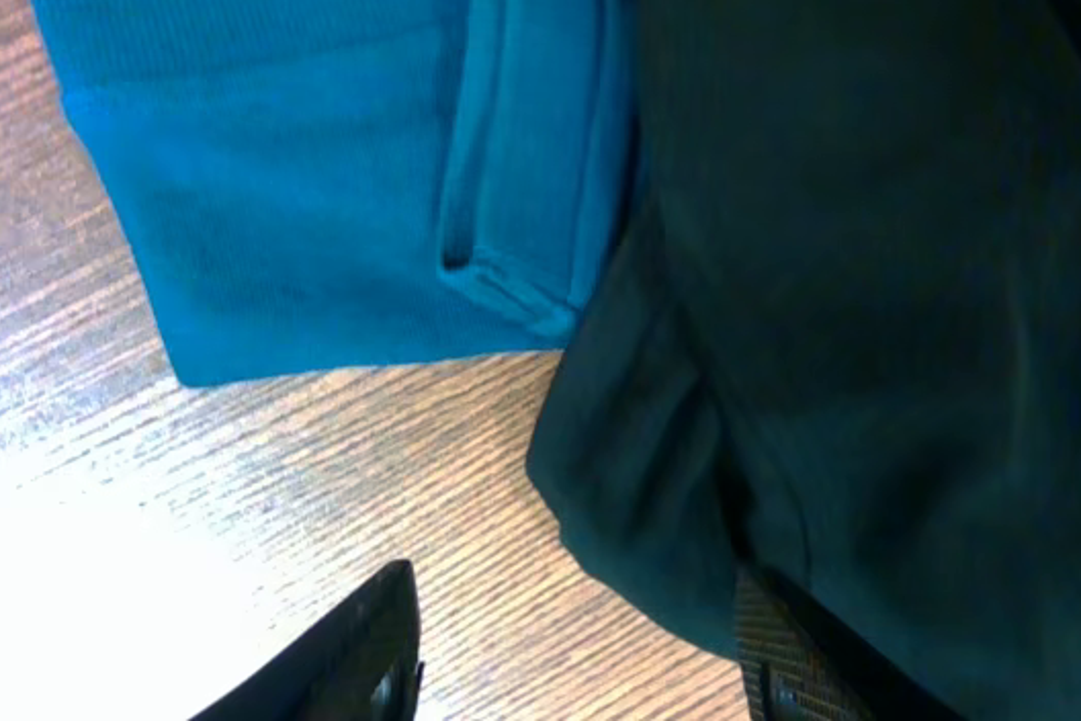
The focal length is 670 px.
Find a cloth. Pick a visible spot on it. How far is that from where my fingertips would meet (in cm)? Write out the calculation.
Where the fingertips would meet: pixel (592, 594), depth ≈ 9.5 cm
Cloth: pixel (357, 138), depth ≈ 13.2 cm
Ahead = object depth - fingertip depth = 13.2 - 9.5 = 3.7 cm
Right of the fingertips ≈ -4.7 cm
Down from the fingertips ≈ -7.7 cm
Straight-line distance = √(ahead² + right² + down²) = √(3.7² + (-4.7)² + (-7.7)²) = 9.8 cm
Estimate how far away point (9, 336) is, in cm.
13.6
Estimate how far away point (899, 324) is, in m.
0.141
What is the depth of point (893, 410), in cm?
14.2
